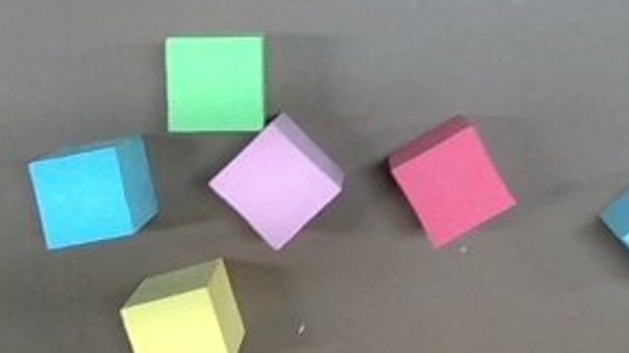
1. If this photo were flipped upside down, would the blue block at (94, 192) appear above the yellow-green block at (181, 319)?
no
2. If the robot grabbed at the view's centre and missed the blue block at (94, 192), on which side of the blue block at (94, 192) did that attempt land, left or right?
right
